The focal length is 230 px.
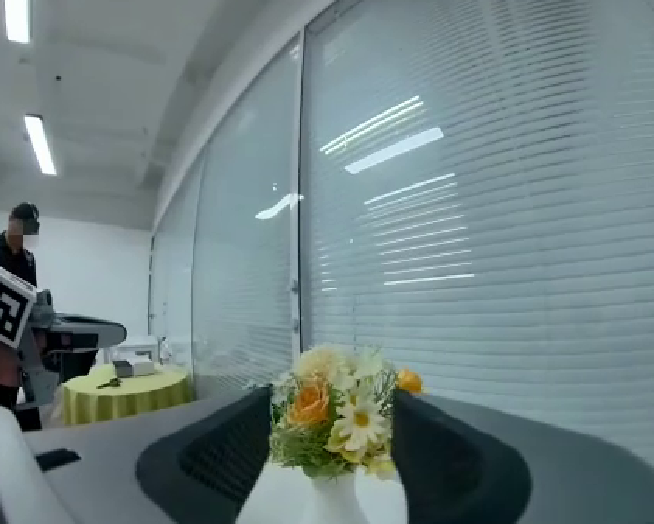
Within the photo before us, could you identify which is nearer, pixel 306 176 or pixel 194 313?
pixel 306 176

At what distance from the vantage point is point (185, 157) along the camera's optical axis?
172.4 centimetres

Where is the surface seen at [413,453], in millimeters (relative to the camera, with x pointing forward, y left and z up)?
(67, -31, -69)

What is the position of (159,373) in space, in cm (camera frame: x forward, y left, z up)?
(109.2, 95.5, -62.3)

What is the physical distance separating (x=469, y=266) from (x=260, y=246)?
0.614m

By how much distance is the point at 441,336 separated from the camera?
350 mm

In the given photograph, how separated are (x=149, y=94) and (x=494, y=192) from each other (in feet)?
8.800

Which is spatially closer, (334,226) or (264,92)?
(334,226)

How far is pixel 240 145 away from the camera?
974 millimetres

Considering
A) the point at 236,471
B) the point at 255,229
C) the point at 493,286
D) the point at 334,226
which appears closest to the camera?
the point at 236,471

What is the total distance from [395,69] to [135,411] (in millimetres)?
1488

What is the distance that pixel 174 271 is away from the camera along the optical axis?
1.564m

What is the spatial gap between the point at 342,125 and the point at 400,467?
2.135ft

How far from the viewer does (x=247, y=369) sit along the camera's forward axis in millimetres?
760

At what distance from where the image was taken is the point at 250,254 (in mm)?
794

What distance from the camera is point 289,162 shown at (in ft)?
2.279

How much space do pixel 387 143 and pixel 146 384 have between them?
1364 millimetres

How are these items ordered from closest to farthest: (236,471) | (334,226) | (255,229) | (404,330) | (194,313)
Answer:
(236,471), (404,330), (334,226), (255,229), (194,313)

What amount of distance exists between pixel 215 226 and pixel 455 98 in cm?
104.8

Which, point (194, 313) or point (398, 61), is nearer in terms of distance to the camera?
point (398, 61)

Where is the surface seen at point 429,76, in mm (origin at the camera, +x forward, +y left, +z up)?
(395, -210, 390)

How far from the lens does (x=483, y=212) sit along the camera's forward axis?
32.2 cm

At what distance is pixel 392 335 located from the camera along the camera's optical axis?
16.29 inches
